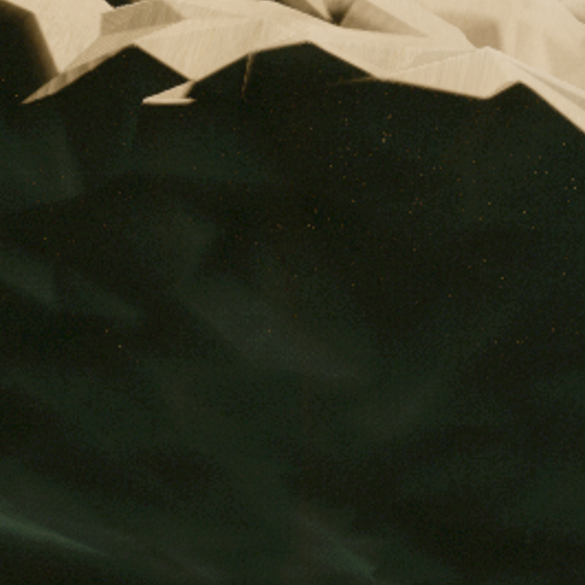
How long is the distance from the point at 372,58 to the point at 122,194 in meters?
1.86

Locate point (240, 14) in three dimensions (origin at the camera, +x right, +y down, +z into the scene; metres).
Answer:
(-0.30, -1.73, 5.01)

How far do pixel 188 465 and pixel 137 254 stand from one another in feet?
7.77

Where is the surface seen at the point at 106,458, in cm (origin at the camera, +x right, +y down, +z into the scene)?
(-172, 159, 659)

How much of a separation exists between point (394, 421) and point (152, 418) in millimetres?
2131

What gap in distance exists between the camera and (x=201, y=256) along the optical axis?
5061 millimetres

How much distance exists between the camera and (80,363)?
571 centimetres

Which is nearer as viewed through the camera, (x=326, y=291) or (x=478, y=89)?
(x=478, y=89)

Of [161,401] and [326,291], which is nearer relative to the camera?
[326,291]

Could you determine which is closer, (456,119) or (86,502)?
(456,119)

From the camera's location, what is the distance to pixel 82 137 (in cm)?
500

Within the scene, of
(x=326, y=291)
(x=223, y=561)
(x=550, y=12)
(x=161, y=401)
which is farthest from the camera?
(x=550, y=12)

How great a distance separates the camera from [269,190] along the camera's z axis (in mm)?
4641

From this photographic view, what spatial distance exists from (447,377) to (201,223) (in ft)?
7.32

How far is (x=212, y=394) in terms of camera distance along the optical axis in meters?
5.99

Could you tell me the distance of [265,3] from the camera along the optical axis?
559 centimetres

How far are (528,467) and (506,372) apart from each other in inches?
45.6

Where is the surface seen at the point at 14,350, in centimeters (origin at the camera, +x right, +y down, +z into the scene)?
(-212, 50, 567)

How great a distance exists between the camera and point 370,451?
6176mm

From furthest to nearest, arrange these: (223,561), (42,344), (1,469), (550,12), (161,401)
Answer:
(550,12) > (223,561) > (1,469) > (161,401) > (42,344)

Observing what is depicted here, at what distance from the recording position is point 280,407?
5956 millimetres

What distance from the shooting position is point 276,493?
270 inches

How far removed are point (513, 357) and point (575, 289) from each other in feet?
2.26
